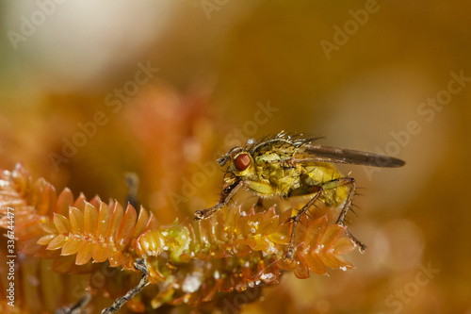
The distance separating pixel (147,105) and the dung fly at (294,173) is roughly 0.015 m.
The 3D distance between pixel (416,233) and pixel (310,105) comes to 0.014 m.
Measured from the camera, pixel (147,105) is 0.054 m away.
The z-distance from the camera to the dung fly at (294,173) is 0.044 m.
Pixel (416,233) lies at roughly 0.058 m from the camera.
Pixel (310,105) has a depth from the camera of 0.064 m.
